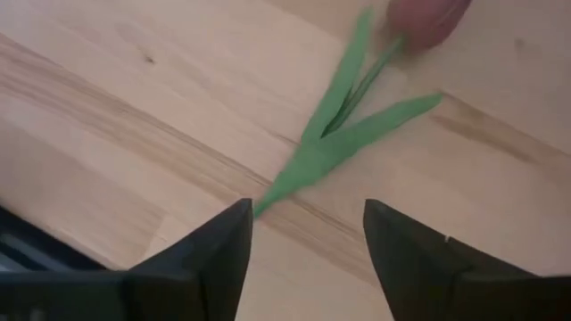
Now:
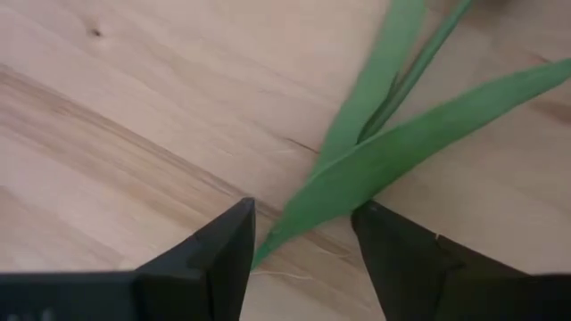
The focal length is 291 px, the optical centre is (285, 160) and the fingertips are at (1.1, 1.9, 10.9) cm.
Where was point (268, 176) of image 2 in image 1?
[264, 157]
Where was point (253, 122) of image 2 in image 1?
[255, 123]
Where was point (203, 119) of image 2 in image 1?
[226, 120]
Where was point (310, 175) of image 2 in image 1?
[292, 157]
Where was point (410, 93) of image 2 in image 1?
[356, 106]
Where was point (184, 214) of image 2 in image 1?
[207, 183]
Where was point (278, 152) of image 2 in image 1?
[272, 143]
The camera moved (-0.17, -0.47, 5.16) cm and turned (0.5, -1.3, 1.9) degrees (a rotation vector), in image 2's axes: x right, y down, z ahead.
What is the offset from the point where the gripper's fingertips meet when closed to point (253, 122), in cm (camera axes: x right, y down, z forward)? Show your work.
Same point in image 1: (255, 123)
Lens distortion: small
Corrected for the turn = (255, 123) rotated by (-0.5, 1.3, -1.9) degrees = (261, 127)
Disparity in x = 261 - 253 = 8 px, too small to triangulate
Estimated depth ≈ 9.7 cm
Right of the camera = (x - centre x) · depth / focal length = (253 - 285) · 9.7 / 291 = -1.1 cm
Down from the camera = (y - centre y) · depth / focal length = (122 - 160) · 9.7 / 291 = -1.3 cm
Offset = (right, down, depth) - fingertips = (-1.1, -1.3, 9.7) - (1.1, 1.9, 10.9) = (-2.2, -3.2, -1.2) cm
Between the fingers? no
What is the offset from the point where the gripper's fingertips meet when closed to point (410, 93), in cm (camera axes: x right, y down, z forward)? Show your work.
Same point in image 1: (356, 106)
Lens distortion: small
Corrected for the turn = (356, 106) rotated by (-0.5, 1.3, -1.9) degrees = (361, 106)
Disparity in x = 361 - 410 = -49 px
Pixels from centre = 361 - 285 = 76 px
Depth = (focal length · move right - pixels from centre · move ahead) / disparity = (291 · (-0.17) - 76 · 5.16) / (-49) = (-49.47 - 392.16) / (-49) = -441.63 / (-49) = 9.0 cm
Right of the camera = (x - centre x) · depth / focal length = (410 - 285) · 9.0 / 291 = 3.9 cm
Down from the camera = (y - centre y) · depth / focal length = (93 - 160) · 9.0 / 291 = -2.1 cm
Offset = (right, down, depth) - fingertips = (3.9, -2.1, 9.0) - (1.1, 1.9, 10.9) = (2.8, -4.0, -1.9) cm
Between the fingers? no
